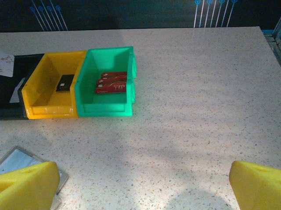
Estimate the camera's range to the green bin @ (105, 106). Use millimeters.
366 mm
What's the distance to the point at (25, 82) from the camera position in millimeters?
394 mm
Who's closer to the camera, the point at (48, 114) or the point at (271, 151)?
the point at (271, 151)
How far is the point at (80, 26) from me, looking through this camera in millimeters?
678 mm
